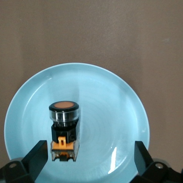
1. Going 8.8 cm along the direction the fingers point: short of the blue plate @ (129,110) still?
nope
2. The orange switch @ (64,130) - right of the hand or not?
nope
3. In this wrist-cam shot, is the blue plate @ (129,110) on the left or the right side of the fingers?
right
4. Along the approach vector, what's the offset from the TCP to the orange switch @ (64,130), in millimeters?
7
